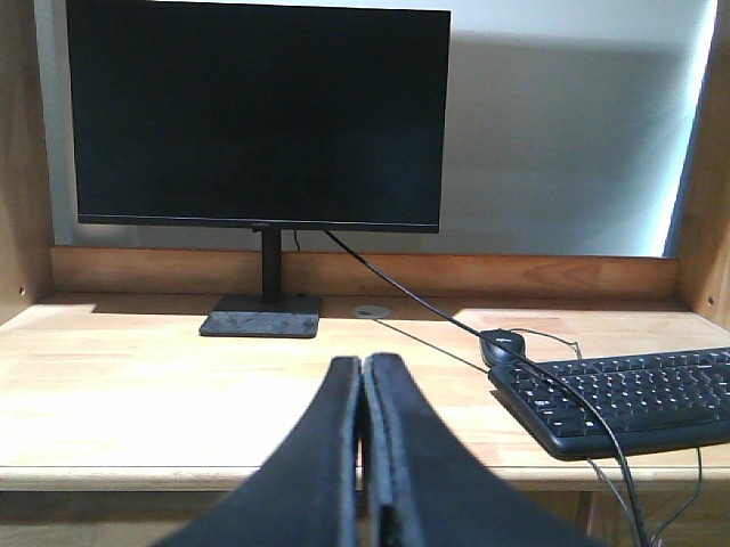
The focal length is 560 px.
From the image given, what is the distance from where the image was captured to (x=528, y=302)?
1031 millimetres

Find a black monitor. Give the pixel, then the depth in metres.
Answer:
[257,114], 0.812 metres

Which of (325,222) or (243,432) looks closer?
(243,432)

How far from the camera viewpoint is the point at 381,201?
2.758 feet

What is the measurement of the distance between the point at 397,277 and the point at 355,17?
0.453 meters

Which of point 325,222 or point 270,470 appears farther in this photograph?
point 325,222

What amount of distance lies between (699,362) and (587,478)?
0.282 metres

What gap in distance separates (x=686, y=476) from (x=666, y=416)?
0.223 ft

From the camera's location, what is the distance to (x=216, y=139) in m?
0.816

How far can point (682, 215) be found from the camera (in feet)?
3.494

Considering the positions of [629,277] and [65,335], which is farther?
[629,277]

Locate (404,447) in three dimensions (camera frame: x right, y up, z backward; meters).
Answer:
(0.005, -0.027, -0.081)

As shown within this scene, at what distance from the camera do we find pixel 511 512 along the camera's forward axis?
2.54 inches

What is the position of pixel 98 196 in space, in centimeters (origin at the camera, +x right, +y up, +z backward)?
(-38.8, 8.5, -82.4)

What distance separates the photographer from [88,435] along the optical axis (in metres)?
0.590

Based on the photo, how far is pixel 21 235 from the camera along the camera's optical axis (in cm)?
89.0

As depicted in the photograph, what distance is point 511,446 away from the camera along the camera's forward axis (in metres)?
0.580

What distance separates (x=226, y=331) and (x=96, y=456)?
0.959 ft
